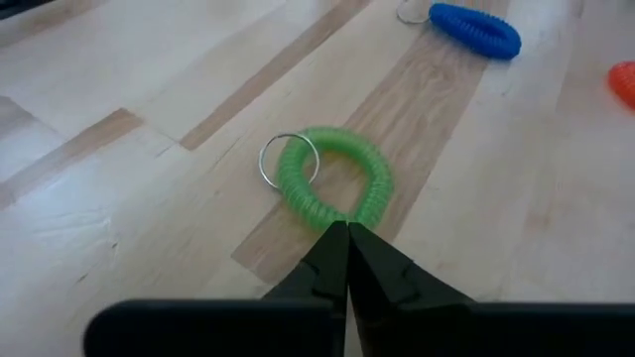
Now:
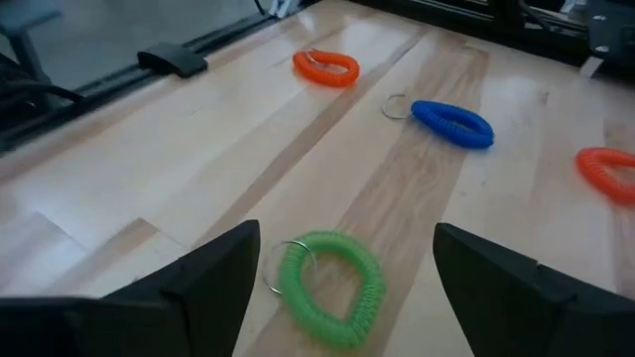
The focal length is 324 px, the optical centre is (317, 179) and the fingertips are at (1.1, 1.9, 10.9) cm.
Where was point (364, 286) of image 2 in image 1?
[372, 183]
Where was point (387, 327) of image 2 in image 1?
[394, 225]
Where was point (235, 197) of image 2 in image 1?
[231, 92]
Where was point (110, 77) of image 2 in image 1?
out of view
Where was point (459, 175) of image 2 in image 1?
[479, 84]
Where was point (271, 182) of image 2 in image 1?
[271, 78]
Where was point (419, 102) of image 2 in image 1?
[439, 6]
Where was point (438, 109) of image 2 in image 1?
[460, 13]
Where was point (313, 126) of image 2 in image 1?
[318, 25]
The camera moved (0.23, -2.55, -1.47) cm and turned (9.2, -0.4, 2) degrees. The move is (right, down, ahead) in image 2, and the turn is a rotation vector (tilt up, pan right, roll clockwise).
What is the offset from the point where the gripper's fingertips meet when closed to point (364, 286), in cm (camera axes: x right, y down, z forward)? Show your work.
Match in image 1: (372, 183)
Lens distortion: small
Corrected for the turn = (372, 183) rotated by (-9.2, 0.4, -2) degrees = (376, 234)
Parallax in y = 234 - 286 = -52 px
Pixels from centre = 234 - 179 = 55 px
Depth = (focal length · move down - pixels from centre · move ahead) / parallax = (324 · (-2.55) - 55 · (-1.47)) / (-52) = (-826.2 - (-80.85)) / (-52) = -745.35 / (-52) = 14.3 cm
Right of the camera = (x - centre x) · depth / focal length = (364 - 317) · 14.3 / 324 = 2.1 cm
Down from the camera = (y - centre y) · depth / focal length = (286 - 179) · 14.3 / 324 = 4.7 cm
From the fingertips = (right, down, depth) - fingertips = (2.1, 4.7, 14.3) - (1.1, 1.9, 10.9) = (1.0, 2.8, 3.4) cm
Between the fingers? no
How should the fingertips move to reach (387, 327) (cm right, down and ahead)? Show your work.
Match in image 1: (394, 225)
Lens distortion: small
Corrected for the turn = (394, 225) rotated by (-9.2, 0.4, -2) degrees = (402, 277)
Parallax in y = 277 - 327 = -50 px
Pixels from centre = 277 - 179 = 98 px
Depth = (focal length · move down - pixels from centre · move ahead) / parallax = (324 · (-2.55) - 98 · (-1.47)) / (-50) = (-826.2 - (-144.06)) / (-50) = -682.14 / (-50) = 13.6 cm
Right of the camera = (x - centre x) · depth / focal length = (387 - 317) · 13.6 / 324 = 2.9 cm
Down from the camera = (y - centre y) · depth / focal length = (327 - 179) · 13.6 / 324 = 6.2 cm
From the fingertips = (right, down, depth) - fingertips = (2.9, 6.2, 13.6) - (1.1, 1.9, 10.9) = (1.8, 4.3, 2.7) cm
Between the fingers? no
